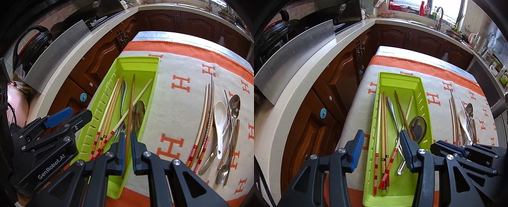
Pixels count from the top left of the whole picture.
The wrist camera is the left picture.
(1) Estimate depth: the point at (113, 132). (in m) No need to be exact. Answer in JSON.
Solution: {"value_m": 0.20}
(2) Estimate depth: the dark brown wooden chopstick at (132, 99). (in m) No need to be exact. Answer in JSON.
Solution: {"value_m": 0.21}
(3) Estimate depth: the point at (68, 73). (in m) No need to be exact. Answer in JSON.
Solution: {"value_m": 0.27}
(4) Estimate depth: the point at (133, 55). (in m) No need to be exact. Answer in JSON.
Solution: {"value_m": 0.29}
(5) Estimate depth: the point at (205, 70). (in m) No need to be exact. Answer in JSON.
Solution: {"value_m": 0.19}
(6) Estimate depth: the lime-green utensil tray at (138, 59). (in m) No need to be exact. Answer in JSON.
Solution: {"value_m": 0.22}
